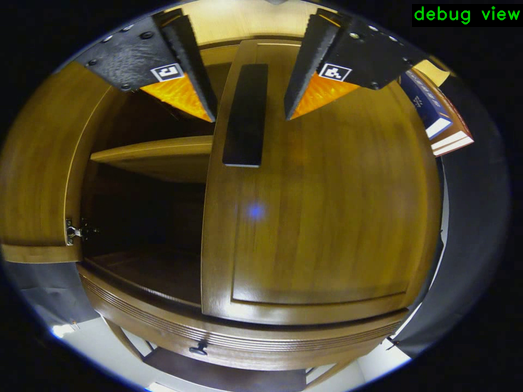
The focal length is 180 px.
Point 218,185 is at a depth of 149 millimetres.
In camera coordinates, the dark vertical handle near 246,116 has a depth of 135 millimetres.
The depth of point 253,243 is 143 millimetres.
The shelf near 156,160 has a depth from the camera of 232 millimetres.
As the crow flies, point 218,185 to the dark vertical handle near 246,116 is 73 millimetres.
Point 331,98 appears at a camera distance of 100 millimetres.
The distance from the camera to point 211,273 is 141 millimetres.
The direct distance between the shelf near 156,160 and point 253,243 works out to 212 millimetres.
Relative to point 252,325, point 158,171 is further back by 184 millimetres.
